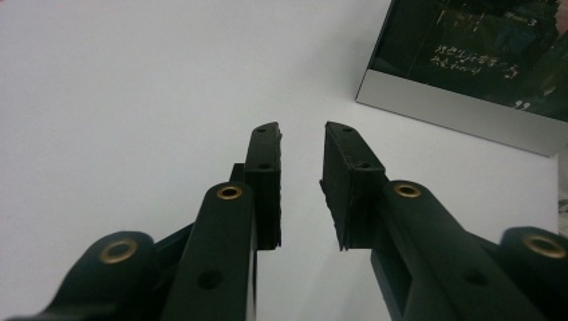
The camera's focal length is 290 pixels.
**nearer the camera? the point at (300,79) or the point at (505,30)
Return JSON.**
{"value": "point at (505,30)"}

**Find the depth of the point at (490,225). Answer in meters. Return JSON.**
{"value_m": 0.185}

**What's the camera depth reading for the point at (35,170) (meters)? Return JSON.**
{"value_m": 0.181}

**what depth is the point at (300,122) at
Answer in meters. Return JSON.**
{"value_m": 0.222}

